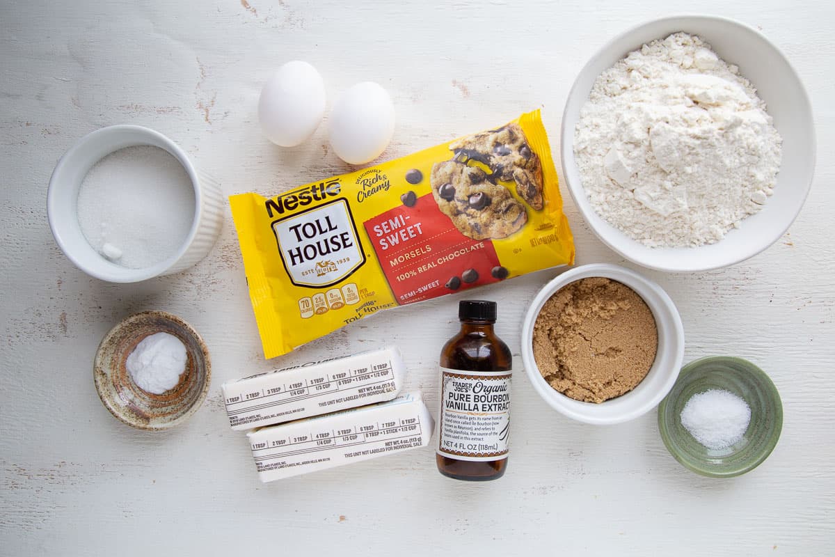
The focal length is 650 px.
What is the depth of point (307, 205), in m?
0.437
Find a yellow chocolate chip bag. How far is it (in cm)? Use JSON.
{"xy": [402, 233], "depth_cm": 43.2}
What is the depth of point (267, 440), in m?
0.428
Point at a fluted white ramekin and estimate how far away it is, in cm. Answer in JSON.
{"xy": [70, 196], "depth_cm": 42.5}
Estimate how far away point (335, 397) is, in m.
0.425
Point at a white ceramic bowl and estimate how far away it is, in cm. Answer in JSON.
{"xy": [779, 106], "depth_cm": 39.4}
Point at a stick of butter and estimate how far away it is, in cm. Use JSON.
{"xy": [341, 438], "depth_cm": 42.6}
